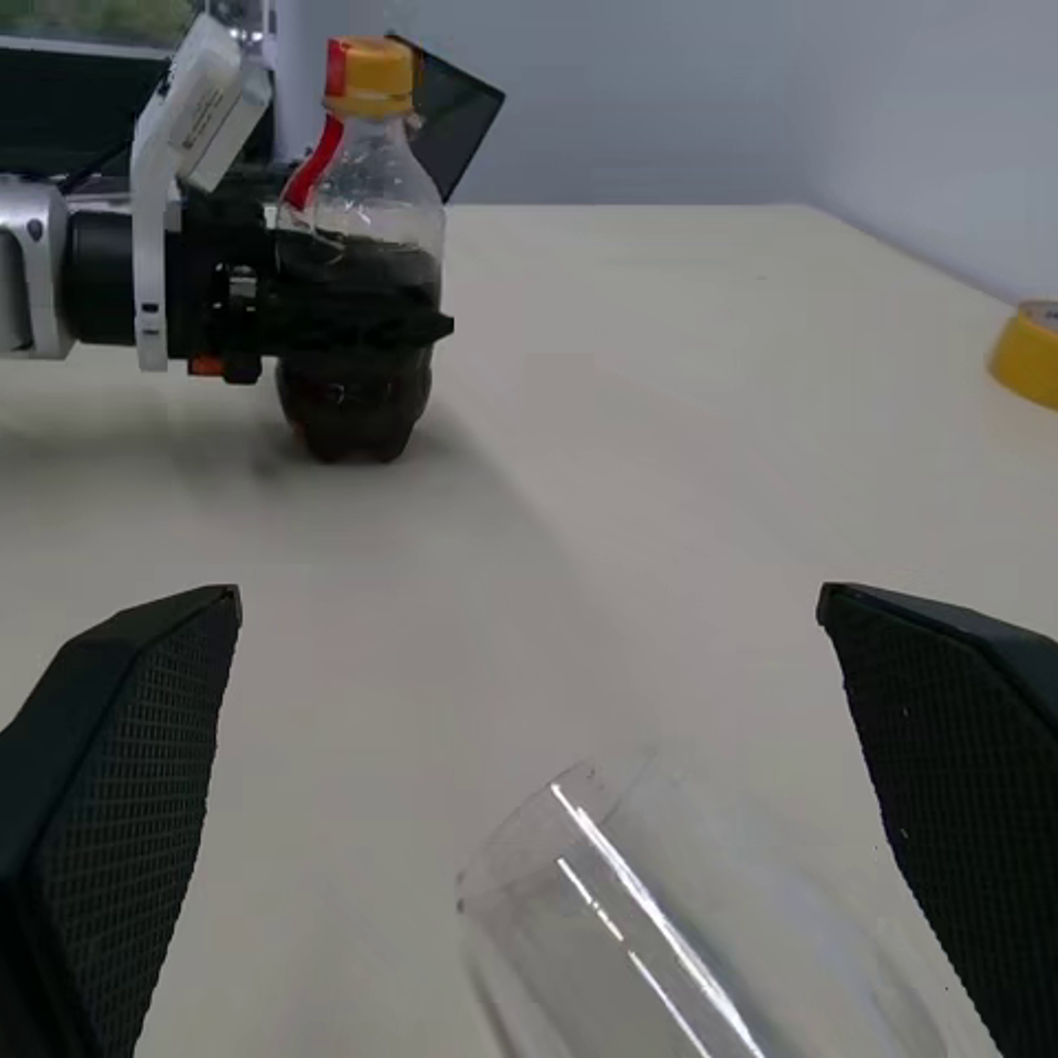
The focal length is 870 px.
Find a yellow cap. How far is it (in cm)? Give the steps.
Position in the image: (369, 67)
Opposite edges: (329, 77), (413, 77)
Size in the image = 413 - 329 = 84 px
Physical size: about 3.0 cm
Distance = focal length * physical size / size in the image = 870 * 3.0 / 84 = 31.1 cm
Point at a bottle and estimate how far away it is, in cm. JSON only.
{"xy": [362, 208], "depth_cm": 32.4}
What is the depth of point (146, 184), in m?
0.299
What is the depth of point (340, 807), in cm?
24.4
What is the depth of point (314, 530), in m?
0.346
